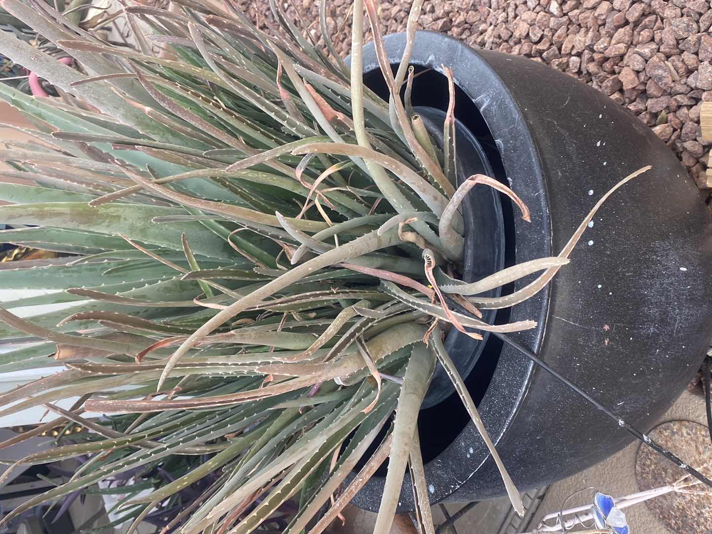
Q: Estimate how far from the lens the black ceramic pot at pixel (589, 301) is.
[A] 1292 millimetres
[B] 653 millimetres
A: [B] 653 millimetres
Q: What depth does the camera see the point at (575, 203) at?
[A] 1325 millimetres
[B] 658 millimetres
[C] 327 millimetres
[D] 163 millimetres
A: [B] 658 millimetres
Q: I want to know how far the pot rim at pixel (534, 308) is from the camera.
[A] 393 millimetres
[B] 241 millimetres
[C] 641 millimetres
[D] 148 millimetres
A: [C] 641 millimetres
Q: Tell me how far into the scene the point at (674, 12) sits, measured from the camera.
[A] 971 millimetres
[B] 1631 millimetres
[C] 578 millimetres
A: [A] 971 millimetres
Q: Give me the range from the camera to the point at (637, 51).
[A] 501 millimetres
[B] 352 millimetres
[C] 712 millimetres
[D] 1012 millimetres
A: [D] 1012 millimetres
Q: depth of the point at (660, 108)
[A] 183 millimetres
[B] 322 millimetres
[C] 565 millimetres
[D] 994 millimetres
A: [D] 994 millimetres
